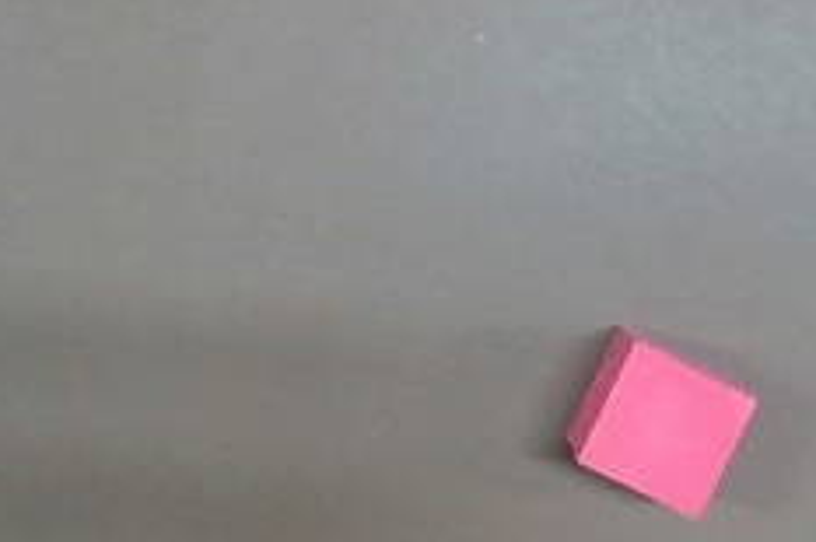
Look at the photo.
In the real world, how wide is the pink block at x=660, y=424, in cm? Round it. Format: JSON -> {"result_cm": 7}
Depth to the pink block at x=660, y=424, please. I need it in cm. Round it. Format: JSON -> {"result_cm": 58}
